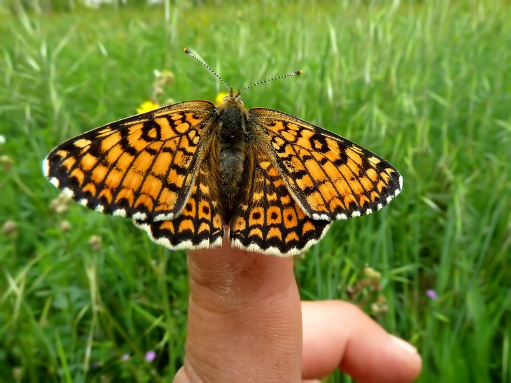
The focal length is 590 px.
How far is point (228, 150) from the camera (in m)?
0.077
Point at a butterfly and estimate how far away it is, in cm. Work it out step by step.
Position in the image: (224, 174)
Endpoints: (43, 164), (400, 187)
Apparent size = sqrt((400 - 43)**2 + (187 - 164)**2) = 358 px
Physical size ~ 4.4 cm
Distance from the camera = focal length * physical size / apparent size = 590 * 4.4 / 358 = 7.3 cm
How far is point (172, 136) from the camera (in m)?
0.075
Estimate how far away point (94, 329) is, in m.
0.089
